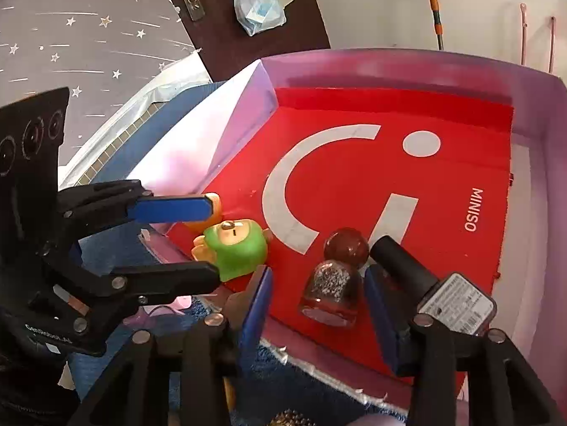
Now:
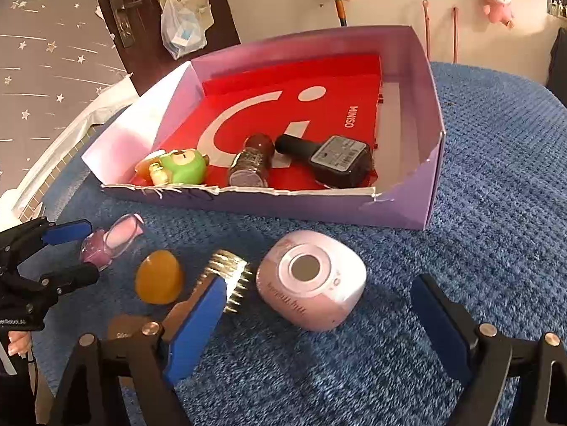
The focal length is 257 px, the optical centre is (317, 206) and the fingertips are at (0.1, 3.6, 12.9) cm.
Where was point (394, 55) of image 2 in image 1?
[524, 104]
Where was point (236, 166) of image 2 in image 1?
[312, 296]
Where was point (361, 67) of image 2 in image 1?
[486, 116]
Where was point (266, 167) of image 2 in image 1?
[353, 293]
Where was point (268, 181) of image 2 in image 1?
[355, 320]
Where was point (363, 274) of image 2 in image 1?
out of view
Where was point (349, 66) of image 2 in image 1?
[470, 110]
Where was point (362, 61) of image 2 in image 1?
[487, 108]
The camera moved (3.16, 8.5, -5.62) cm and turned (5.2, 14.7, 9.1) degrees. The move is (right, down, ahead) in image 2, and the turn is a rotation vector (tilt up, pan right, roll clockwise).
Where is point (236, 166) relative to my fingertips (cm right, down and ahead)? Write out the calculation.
Match in image 1: (312, 296)
Lens distortion: small
Without the rotation = (312, 296) rotated by (-5.2, -14.7, -9.1) degrees = (261, 332)
Parallax in y = 332 - 166 = 166 px
Pixels from centre = 332 - 206 = 126 px
Depth = (focal length * move down - pixels from centre * move ahead) / parallax = (257 * 8.5 - 126 * (-5.62)) / 166 = (2184.5 - (-708.12)) / 166 = 2892.62 / 166 = 17.4 cm
Right of the camera: about -5.7 cm
Down from the camera: about -2.8 cm
Offset = (right, down, depth) - fingertips = (-5.7, -2.8, 17.4) - (0.1, 3.6, 12.9) = (-5.8, -6.4, 4.5) cm
Between the fingers? no
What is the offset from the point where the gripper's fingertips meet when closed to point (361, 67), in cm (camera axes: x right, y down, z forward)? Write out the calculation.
Match in image 1: (486, 116)
Lens distortion: large, but it mostly cancels out here
Without the rotation = (486, 116) rotated by (-5.2, -14.7, -9.1) degrees = (389, 133)
Parallax in y = 133 - 67 = 66 px
Pixels from centre = 133 - 206 = -73 px
Depth = (focal length * move down - pixels from centre * move ahead) / parallax = (257 * 8.5 - (-73) * (-5.62)) / 66 = (2184.5 - 410.26) / 66 = 1774.24 / 66 = 26.9 cm
Right of the camera: about 5.2 cm
Down from the camera: about -16.4 cm
Offset = (right, down, depth) - fingertips = (5.2, -16.4, 26.9) - (0.1, 3.6, 12.9) = (5.1, -20.0, 14.0) cm
Between the fingers? no
